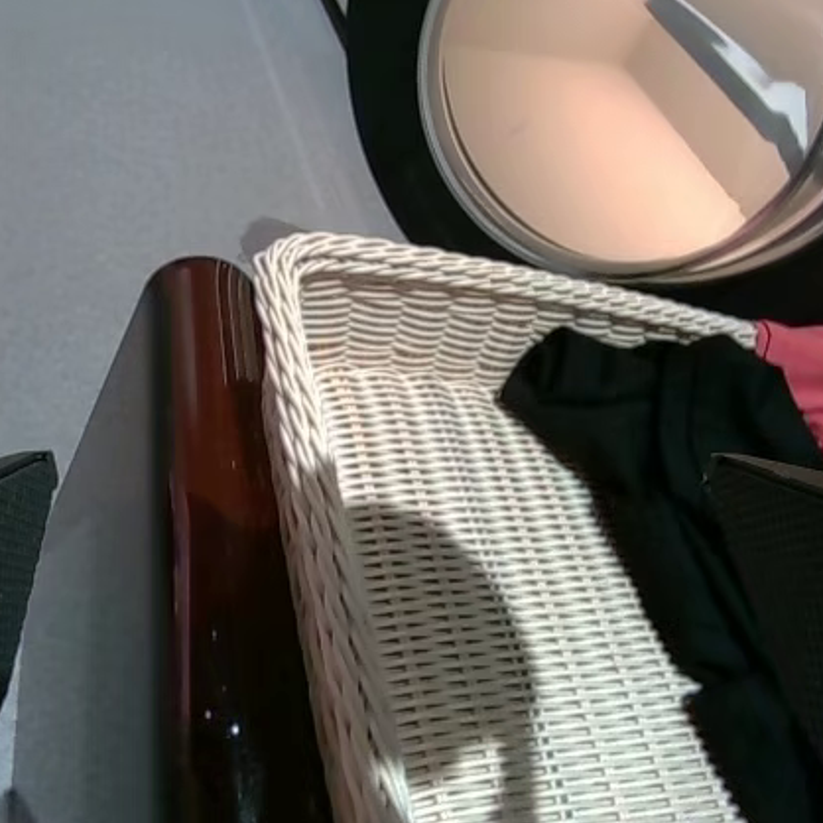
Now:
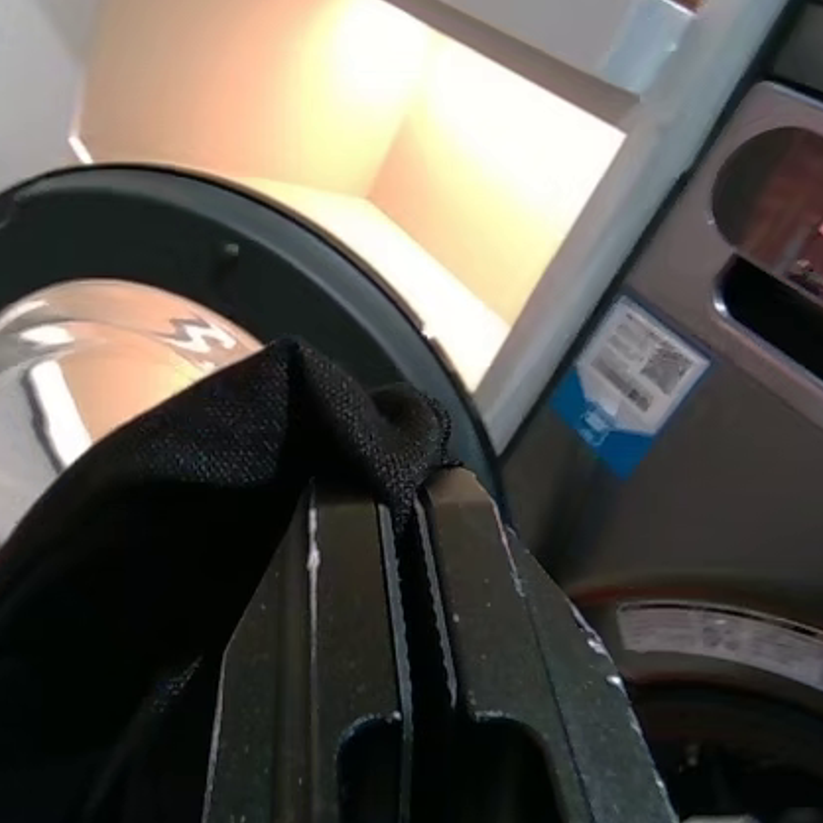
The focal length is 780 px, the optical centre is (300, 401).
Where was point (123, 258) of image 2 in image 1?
out of view
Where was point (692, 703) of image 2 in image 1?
out of view
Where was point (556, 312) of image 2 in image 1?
out of view
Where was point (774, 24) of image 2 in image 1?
out of view
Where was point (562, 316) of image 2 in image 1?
out of view
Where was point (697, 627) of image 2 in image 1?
out of view
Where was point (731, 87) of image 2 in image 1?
out of view
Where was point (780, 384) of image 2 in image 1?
out of view
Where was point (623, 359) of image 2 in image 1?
out of view
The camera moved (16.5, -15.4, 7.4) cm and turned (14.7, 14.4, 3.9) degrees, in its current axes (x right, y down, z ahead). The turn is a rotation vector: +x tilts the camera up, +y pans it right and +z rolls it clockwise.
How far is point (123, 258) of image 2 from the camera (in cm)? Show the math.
Same point in image 1: out of view, so can't triangulate
Estimated depth ≈ 40.3 cm
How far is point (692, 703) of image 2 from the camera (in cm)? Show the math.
Same point in image 1: out of view, so can't triangulate
Estimated depth ≈ 36.1 cm
